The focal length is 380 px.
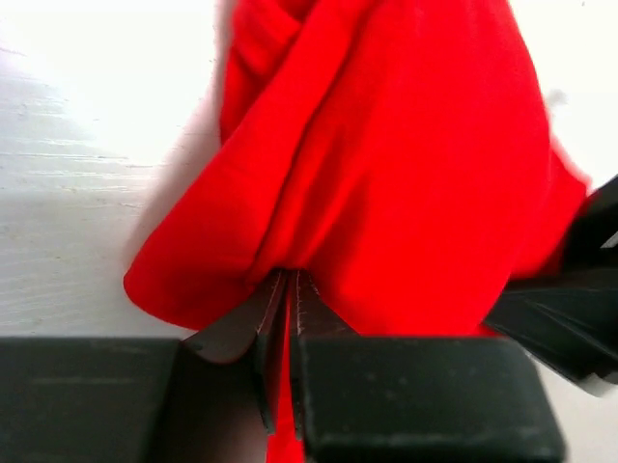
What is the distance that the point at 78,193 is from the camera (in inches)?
3.79

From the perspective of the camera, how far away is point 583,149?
325 mm

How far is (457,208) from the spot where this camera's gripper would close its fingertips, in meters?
0.085

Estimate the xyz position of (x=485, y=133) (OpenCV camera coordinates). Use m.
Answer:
(0.083, -0.046, 0.169)

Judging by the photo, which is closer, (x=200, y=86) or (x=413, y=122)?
(x=200, y=86)

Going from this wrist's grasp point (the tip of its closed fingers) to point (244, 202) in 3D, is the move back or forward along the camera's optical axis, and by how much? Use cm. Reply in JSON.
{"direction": "back", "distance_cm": 2.8}

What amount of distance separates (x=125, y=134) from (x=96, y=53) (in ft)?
0.064

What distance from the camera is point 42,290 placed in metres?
0.101

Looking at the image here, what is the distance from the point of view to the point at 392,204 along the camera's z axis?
6.02 inches

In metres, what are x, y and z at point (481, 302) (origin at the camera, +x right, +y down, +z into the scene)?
(0.094, 0.035, 0.198)

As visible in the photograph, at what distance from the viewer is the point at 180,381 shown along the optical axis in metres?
0.034

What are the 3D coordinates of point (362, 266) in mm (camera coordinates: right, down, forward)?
(25, 13, 156)

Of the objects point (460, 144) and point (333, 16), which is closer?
point (333, 16)

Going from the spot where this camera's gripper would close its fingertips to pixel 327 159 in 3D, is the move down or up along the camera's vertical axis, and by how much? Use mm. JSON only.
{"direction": "up", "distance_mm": 43}

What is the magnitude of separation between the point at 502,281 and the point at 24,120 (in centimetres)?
21.1

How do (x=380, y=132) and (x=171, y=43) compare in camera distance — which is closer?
(x=171, y=43)

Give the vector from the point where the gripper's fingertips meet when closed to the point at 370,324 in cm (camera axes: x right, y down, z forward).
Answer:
(3.6, 2.3, 2.0)

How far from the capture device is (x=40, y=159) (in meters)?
0.088

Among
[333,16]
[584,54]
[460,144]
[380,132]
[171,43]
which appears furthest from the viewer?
[584,54]

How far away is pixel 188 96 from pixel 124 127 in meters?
0.019

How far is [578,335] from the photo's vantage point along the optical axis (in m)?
0.209

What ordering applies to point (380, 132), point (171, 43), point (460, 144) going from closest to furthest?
point (171, 43)
point (380, 132)
point (460, 144)

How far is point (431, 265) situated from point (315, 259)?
0.062 meters

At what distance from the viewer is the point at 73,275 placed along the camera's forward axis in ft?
0.343

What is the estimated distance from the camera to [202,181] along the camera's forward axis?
11.3cm

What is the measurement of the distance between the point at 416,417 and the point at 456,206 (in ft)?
0.517

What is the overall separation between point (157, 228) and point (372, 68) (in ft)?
0.286
